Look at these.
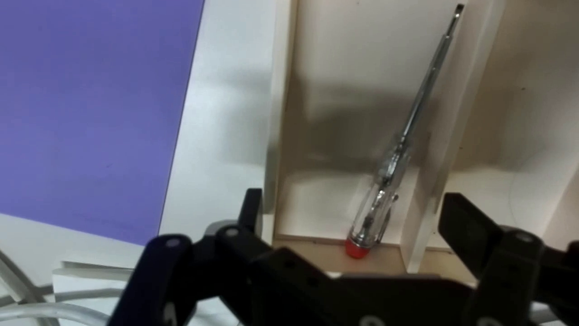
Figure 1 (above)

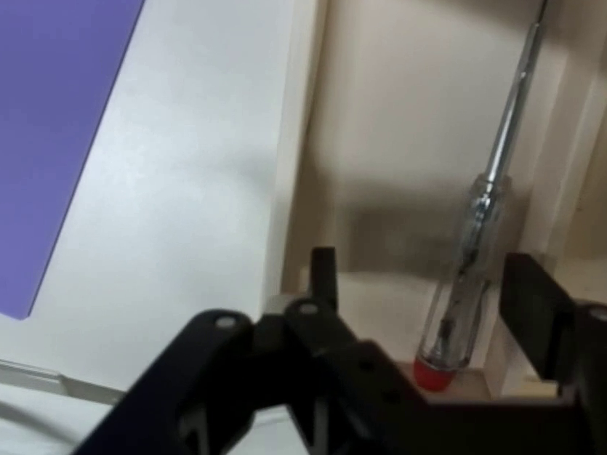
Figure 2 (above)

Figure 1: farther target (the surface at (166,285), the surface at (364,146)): The surface at (364,146)
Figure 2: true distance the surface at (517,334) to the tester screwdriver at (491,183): 56 mm
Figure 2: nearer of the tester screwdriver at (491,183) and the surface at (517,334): The surface at (517,334)
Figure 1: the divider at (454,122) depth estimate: 163 mm
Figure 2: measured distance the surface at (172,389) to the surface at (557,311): 92 mm
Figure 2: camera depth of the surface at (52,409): 209 mm
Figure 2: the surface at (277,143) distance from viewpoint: 181 mm
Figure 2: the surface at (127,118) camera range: 180 mm
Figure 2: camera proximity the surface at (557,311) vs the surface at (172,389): The surface at (172,389)
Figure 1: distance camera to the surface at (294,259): 94 mm
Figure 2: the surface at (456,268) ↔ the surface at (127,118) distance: 126 mm
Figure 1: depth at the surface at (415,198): 193 mm
